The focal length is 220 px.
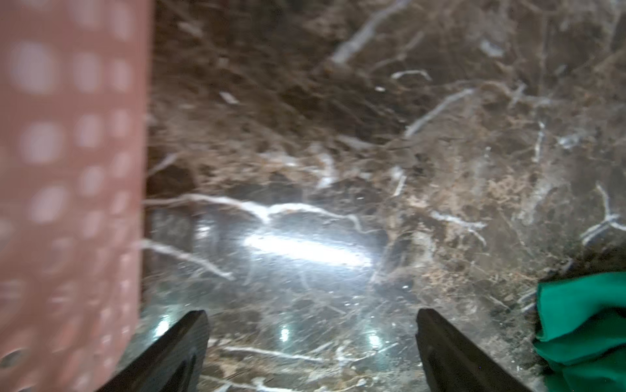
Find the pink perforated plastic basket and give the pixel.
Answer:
(67, 170)

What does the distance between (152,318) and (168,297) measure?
19mm

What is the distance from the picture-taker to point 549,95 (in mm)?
126

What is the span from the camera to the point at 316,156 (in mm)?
117

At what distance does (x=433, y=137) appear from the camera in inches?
4.86

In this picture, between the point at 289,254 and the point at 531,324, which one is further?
the point at 531,324

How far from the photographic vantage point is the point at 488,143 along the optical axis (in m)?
0.131

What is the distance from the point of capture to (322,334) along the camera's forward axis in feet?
0.561

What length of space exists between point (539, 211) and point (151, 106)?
24.9cm

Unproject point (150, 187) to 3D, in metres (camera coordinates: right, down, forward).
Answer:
(-0.079, -0.004, 0.108)

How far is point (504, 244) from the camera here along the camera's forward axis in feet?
0.547

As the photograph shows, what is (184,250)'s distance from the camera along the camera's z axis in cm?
12.4

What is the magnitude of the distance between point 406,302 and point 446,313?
1.80 inches

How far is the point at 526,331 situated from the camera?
0.220 metres

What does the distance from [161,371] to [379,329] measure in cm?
16.1

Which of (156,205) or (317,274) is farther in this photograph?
(317,274)

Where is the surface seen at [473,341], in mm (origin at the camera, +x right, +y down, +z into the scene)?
(157, 130, 210)

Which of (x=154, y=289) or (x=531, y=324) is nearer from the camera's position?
(x=154, y=289)
